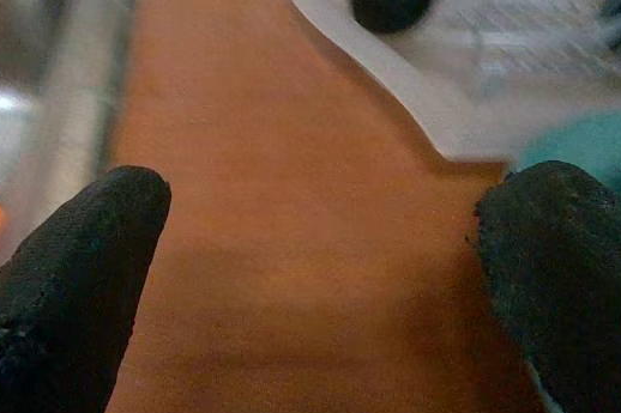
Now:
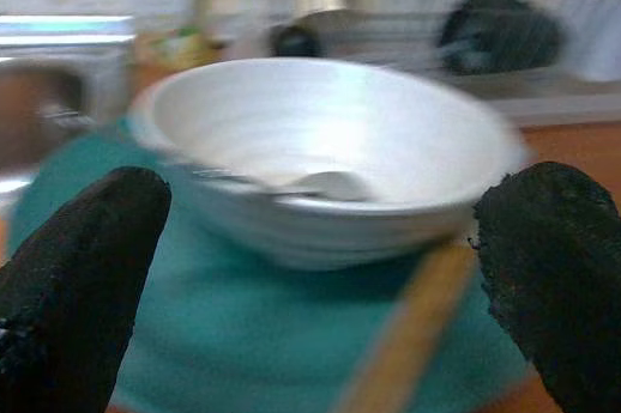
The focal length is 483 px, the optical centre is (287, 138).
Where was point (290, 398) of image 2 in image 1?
out of view
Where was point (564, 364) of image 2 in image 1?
on the gripper
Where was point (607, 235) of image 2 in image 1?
on the gripper
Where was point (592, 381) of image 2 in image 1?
on the gripper
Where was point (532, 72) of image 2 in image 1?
out of view
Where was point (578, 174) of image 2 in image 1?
on the gripper
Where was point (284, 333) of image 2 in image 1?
out of view
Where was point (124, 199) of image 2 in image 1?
on the gripper
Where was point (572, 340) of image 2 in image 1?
on the gripper
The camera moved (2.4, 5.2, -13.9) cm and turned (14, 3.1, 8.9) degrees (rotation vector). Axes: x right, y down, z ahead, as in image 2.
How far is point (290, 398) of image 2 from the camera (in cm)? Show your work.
Match in image 1: out of view, so can't triangulate
Depth ≈ 14.9 cm
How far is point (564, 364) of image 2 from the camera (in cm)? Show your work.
Match in image 1: it moves with the camera, so can't triangulate
Depth ≈ 7.2 cm
